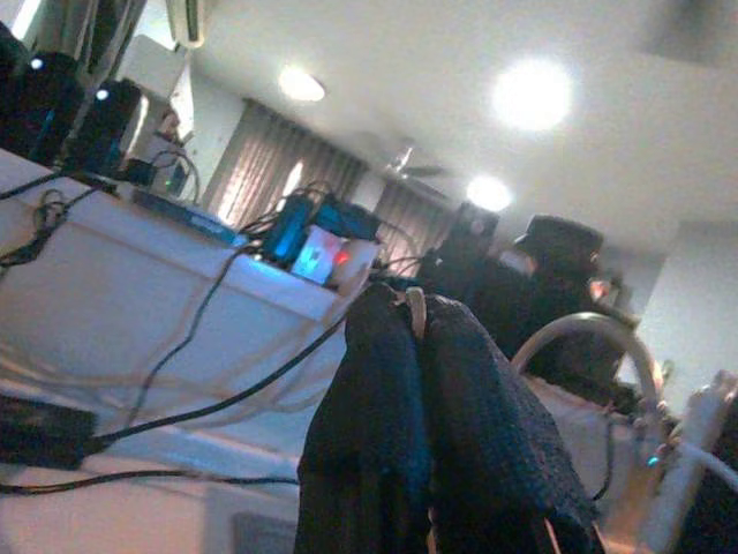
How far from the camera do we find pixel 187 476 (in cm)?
48.6

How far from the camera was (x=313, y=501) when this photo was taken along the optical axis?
0.206 feet

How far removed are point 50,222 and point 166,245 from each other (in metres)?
0.098

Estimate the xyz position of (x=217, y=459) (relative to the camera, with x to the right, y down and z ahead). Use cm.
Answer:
(-16.5, 19.5, 51.0)

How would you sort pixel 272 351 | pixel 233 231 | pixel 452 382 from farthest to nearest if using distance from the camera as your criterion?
1. pixel 272 351
2. pixel 233 231
3. pixel 452 382

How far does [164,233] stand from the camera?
454 mm

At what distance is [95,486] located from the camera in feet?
1.370

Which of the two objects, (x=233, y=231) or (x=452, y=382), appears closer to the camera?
(x=452, y=382)

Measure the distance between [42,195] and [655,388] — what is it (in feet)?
1.917

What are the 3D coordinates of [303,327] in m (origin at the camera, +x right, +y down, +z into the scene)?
(-0.073, 0.050, 0.528)

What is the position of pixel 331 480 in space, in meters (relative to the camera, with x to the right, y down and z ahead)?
(-0.005, 0.026, 0.062)

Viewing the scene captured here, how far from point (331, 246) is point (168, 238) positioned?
0.194 meters

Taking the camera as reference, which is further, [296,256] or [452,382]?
[296,256]

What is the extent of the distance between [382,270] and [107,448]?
0.350 metres

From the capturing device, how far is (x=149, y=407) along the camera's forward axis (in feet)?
1.596

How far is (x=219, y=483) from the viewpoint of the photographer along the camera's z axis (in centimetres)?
50.0

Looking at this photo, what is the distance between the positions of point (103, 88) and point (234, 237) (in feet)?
0.786

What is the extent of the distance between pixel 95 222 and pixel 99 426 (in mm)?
204

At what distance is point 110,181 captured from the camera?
0.448 m

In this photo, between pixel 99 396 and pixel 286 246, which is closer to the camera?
pixel 99 396

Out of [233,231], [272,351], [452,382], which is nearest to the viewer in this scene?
[452,382]

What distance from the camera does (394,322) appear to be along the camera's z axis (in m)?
0.080

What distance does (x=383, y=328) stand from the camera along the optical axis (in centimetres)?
7.7
